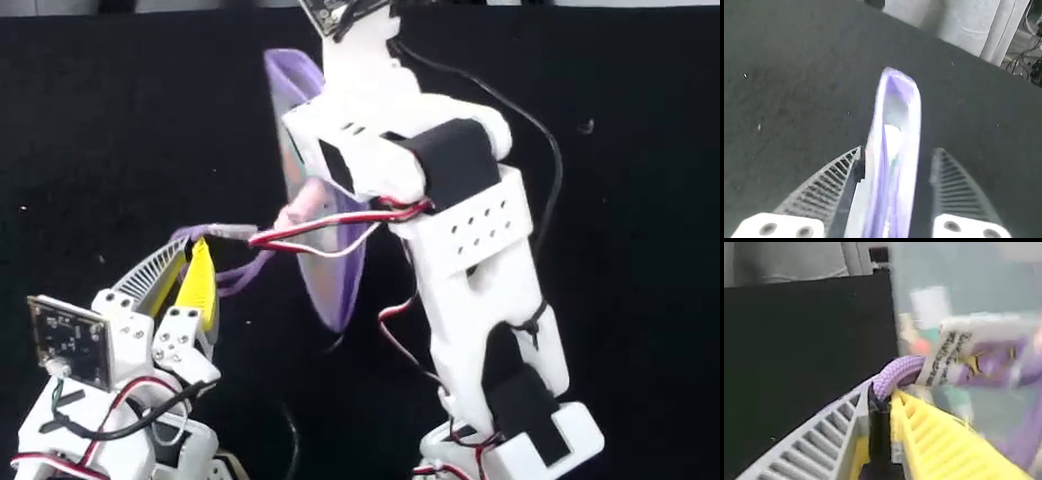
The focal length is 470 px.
What's the depth of pixel x=979, y=478 in this frame?
Around 9.4 cm.
How far is pixel x=836, y=359 from me, looking through this camera?
That's 48.7 cm.
Looking at this photo, would you say pixel x=740, y=367 is nearer to the camera than pixel x=841, y=443?
No
Work out how far pixel x=835, y=435 is from the camera's viewpoint.
It's about 11.6 cm away.
